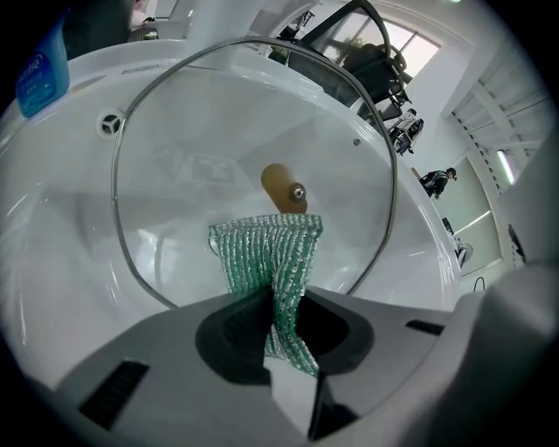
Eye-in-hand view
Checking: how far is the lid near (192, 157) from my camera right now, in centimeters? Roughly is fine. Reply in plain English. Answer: In camera coordinates, the lid near (192, 157) has a depth of 12 cm.
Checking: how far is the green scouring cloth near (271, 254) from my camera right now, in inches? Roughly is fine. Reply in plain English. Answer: Along the camera's viewing axis, the green scouring cloth near (271, 254) is 3 in out.
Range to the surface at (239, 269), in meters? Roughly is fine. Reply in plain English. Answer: The estimated depth of the surface at (239, 269) from the camera is 0.09 m.
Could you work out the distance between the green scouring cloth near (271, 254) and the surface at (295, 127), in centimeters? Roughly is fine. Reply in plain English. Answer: The 3D distance between the green scouring cloth near (271, 254) and the surface at (295, 127) comes to 19 cm.
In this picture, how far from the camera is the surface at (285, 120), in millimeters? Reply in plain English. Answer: The z-distance from the camera to the surface at (285, 120) is 156 mm.
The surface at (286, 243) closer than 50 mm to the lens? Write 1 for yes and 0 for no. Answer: 0
